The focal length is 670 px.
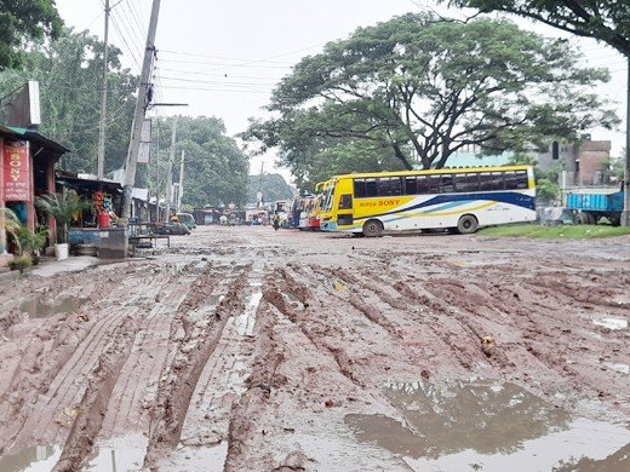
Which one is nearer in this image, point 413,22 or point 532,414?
point 532,414

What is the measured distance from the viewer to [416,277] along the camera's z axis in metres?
10.9

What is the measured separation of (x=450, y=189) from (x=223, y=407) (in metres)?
27.5

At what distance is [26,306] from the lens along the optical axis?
8607mm

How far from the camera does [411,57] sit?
1313 inches

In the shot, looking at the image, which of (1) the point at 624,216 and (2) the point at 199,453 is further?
(1) the point at 624,216

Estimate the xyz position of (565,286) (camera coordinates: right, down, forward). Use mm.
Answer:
(3496, 702, 9216)

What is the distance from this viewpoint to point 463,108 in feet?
109

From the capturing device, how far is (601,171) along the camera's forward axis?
52.9 m

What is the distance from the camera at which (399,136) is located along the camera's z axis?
3422cm

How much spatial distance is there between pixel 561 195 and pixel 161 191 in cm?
4226

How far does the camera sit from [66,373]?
5092 millimetres

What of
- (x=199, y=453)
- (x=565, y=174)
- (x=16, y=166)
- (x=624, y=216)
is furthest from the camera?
(x=565, y=174)

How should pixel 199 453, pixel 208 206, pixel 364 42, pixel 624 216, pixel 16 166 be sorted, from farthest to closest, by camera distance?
pixel 208 206
pixel 364 42
pixel 624 216
pixel 16 166
pixel 199 453

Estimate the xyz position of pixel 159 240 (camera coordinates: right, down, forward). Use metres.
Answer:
(-7.22, 0.20, 31.74)

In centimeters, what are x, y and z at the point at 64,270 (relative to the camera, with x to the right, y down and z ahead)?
(-508, 70, 1401)

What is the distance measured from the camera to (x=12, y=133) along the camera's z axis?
15.1 metres

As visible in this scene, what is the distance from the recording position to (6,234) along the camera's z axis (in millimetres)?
15290

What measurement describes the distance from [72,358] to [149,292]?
14.3 ft

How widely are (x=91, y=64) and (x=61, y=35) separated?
1894cm

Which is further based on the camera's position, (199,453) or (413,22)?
(413,22)

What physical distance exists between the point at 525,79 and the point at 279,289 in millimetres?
25618

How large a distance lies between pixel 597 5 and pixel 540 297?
41.7 feet
